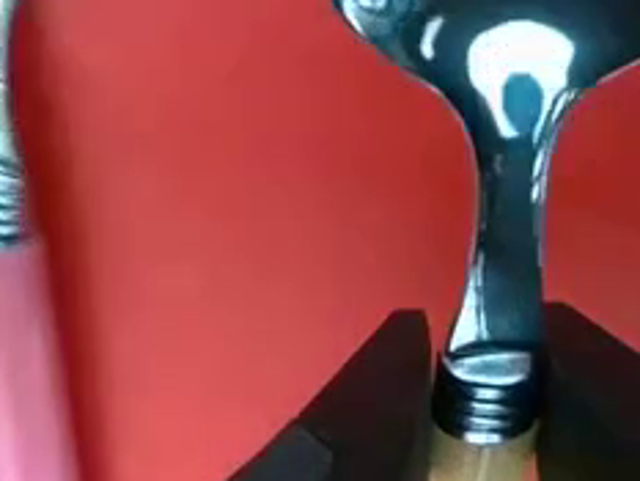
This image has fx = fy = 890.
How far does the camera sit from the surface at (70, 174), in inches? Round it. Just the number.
5

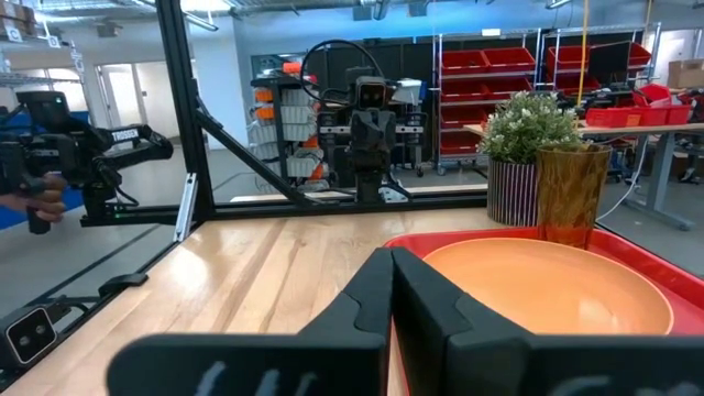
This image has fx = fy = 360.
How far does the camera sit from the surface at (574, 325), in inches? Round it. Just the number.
14

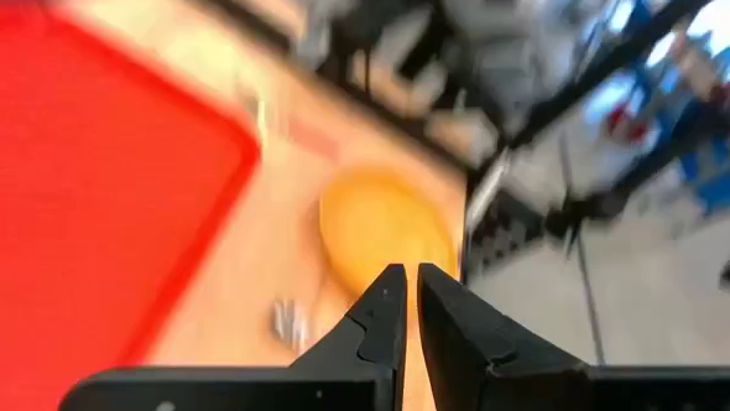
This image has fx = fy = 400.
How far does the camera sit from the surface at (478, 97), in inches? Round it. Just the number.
30

